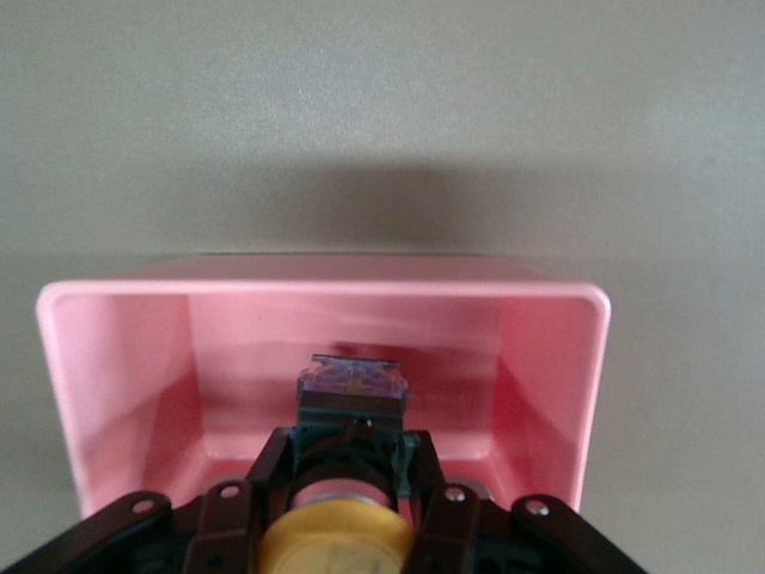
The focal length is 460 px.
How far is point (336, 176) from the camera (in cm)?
17.9
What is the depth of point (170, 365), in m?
0.172
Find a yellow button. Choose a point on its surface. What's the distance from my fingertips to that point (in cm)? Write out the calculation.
Where the fingertips would meet: at (355, 457), depth ≈ 16.4 cm
Yellow button: at (336, 539), depth ≈ 9.5 cm
Forward = object depth - fingertip depth = 9.5 - 16.4 = -6.9 cm
Right of the fingertips ≈ 0.1 cm
Down from the fingertips ≈ -0.8 cm
Total distance = √(forward² + right² + down²) = √((-6.9)² + 0.1² + (-0.8)²) = 6.9 cm
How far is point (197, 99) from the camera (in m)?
0.171
